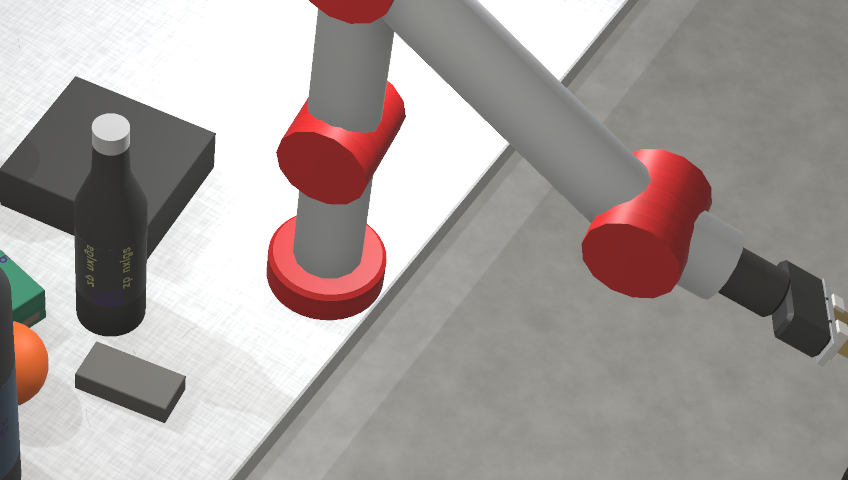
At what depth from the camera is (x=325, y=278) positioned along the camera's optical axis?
187.3 cm

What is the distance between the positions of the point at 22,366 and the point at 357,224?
12.03 inches

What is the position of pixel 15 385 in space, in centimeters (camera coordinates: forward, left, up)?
(164.8, 31.4, -11.2)

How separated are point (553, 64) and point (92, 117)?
1.541ft

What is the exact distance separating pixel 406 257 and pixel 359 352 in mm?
1107

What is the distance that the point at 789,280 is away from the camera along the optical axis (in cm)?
168.7

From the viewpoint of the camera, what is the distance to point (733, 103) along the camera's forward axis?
3.451 metres

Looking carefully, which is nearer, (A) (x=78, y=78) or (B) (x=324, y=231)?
(B) (x=324, y=231)

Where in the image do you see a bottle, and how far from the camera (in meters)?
(110, 235), 1.748 meters

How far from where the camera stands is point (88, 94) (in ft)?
6.453

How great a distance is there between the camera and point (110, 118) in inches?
66.95

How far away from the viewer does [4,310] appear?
1561 millimetres

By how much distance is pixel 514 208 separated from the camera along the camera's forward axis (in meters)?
3.251

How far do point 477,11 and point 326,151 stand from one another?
0.194 meters

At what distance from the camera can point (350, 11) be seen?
5.293 ft

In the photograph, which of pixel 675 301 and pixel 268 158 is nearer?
pixel 268 158

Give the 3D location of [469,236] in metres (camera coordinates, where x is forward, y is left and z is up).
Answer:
(3.204, -0.068, 0.005)

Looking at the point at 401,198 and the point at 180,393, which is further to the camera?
the point at 401,198
